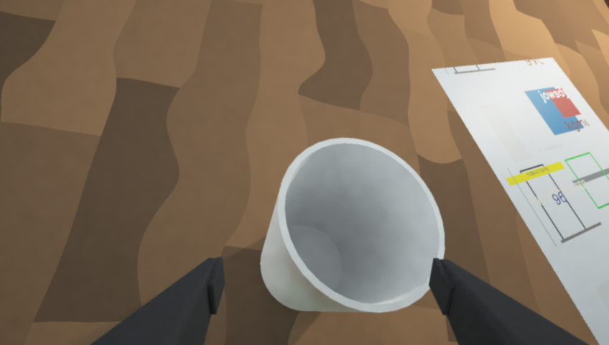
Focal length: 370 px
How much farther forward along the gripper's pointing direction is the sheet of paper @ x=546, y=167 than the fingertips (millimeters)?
The sheet of paper @ x=546, y=167: 226 millimetres.

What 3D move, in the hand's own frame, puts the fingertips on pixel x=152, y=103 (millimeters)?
The move is 112 millimetres to the left, 28 millimetres up and 149 millimetres forward.

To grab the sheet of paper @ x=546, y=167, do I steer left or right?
Confirmed: right.

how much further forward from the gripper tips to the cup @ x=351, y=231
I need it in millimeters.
Roughly 91 millimetres.

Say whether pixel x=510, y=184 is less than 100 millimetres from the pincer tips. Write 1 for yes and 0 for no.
0

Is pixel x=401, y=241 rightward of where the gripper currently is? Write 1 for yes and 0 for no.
1

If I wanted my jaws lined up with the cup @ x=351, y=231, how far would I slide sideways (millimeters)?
22 millimetres to the right, roughly.

